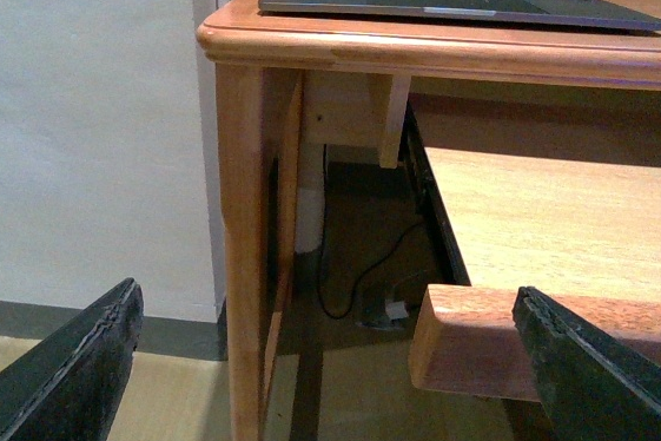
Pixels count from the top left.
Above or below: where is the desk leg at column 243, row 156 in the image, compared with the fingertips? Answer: above
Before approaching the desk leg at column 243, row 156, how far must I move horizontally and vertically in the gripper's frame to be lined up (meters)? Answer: 0.043m left, 0.089m down
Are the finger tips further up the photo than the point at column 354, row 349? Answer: yes
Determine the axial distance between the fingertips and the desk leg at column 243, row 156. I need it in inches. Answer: 10.6in
